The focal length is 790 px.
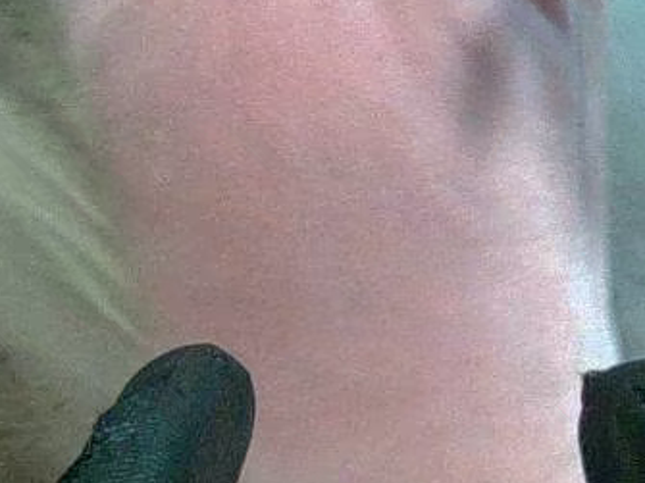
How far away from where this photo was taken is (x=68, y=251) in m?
0.563

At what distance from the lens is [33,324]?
1.538 ft

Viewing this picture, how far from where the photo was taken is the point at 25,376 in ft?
1.448

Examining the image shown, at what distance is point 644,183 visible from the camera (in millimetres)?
505

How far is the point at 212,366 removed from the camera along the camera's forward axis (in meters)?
0.097

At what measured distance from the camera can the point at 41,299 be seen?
1.616 ft

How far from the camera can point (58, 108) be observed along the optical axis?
25.06 inches

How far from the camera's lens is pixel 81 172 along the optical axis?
24.79 inches
